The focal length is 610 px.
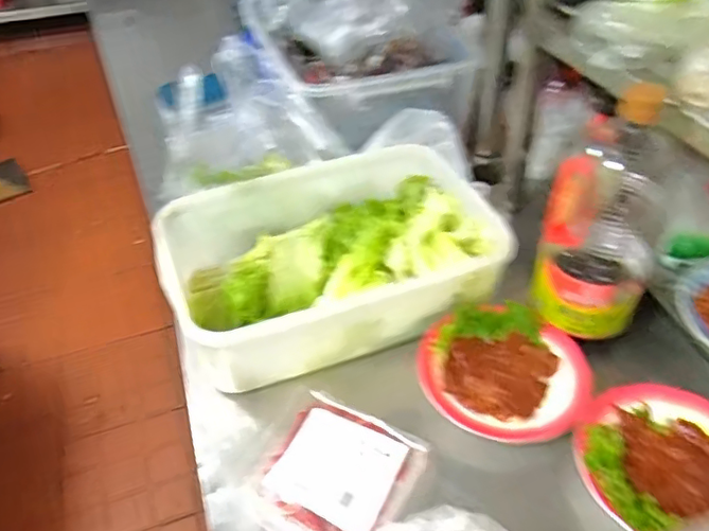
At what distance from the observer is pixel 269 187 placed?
0.752 metres

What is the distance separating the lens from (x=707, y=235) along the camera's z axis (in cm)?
75.7

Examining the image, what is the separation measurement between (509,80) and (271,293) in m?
0.468

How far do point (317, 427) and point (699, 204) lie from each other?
536 mm

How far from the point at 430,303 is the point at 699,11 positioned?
1.231 ft

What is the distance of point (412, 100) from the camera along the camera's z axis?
85.5 cm

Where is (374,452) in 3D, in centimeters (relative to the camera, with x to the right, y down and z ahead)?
(1.9, 17.6, 58.0)

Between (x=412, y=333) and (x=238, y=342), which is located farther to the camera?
(x=412, y=333)

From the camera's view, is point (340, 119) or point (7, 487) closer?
point (340, 119)

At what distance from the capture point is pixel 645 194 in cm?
76.5

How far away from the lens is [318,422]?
0.600 meters

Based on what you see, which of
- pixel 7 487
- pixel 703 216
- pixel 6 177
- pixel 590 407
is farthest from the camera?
pixel 6 177

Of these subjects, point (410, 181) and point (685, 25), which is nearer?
point (685, 25)

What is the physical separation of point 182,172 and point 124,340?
0.969 m

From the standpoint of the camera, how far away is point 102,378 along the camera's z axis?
1.533 meters

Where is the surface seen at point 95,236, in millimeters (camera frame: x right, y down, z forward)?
(-818, -91, 1941)

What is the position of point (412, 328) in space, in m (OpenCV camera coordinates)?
(0.063, 0.068, 0.666)

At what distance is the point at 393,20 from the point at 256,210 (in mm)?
307

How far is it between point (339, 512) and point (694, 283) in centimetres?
44.6

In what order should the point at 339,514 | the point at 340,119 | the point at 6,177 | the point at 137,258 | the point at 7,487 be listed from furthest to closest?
the point at 6,177 > the point at 137,258 > the point at 7,487 > the point at 340,119 > the point at 339,514

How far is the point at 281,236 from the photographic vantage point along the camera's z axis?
76.7cm

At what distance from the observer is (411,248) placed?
70.0 centimetres

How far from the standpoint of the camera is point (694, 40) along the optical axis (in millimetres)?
552
